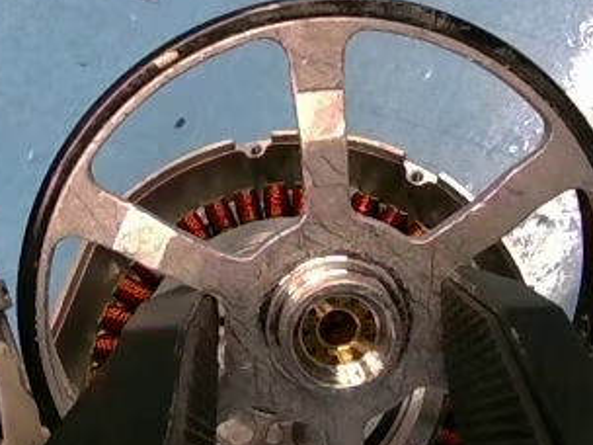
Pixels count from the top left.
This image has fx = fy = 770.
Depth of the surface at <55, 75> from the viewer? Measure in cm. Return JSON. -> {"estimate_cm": 23.9}
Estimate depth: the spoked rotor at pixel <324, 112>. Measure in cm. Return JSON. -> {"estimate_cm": 9.7}
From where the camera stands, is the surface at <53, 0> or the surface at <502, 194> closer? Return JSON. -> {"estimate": "surface at <502, 194>"}
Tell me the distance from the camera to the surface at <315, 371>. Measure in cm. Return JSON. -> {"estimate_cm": 9.9}
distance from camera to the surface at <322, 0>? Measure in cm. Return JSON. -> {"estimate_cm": 9.7}
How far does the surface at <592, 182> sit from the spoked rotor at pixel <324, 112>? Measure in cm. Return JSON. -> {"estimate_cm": 3.6}
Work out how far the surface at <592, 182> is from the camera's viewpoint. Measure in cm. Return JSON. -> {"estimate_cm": 10.3}
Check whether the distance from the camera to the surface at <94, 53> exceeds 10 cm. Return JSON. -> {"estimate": true}
